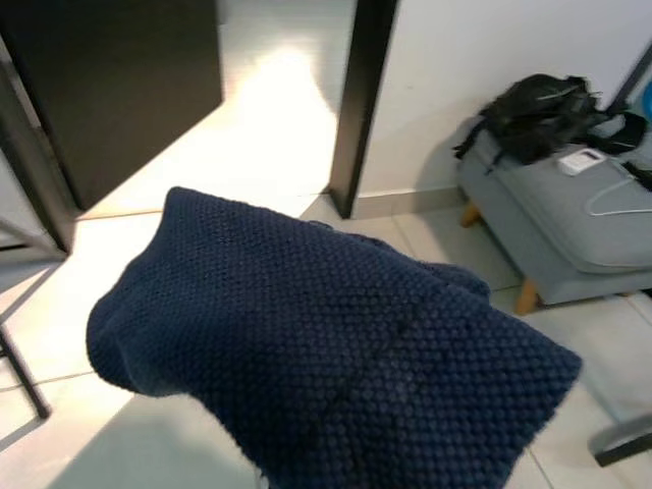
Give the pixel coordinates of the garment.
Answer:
[326,356]

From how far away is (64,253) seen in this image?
3.562 feet

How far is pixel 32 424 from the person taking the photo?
82.5cm

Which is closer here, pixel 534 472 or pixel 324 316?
pixel 324 316

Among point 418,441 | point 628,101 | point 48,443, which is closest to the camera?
point 418,441

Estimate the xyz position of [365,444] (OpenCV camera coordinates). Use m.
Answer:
(0.006, 0.035, 0.073)

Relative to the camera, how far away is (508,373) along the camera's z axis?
0.234ft

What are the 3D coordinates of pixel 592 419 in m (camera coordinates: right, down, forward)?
(0.598, 0.399, 0.972)

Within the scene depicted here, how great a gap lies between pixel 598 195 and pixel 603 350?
45.4cm

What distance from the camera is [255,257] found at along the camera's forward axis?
0.259 ft

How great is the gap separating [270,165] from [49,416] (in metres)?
0.88

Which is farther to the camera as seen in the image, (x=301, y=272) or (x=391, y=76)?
(x=391, y=76)

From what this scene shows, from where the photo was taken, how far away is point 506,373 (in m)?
0.07

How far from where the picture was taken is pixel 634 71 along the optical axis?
4.066 ft

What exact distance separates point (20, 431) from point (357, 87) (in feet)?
3.36

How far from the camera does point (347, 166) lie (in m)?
1.19

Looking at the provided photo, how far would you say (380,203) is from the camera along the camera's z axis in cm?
129.7

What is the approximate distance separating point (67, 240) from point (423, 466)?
1.24 m
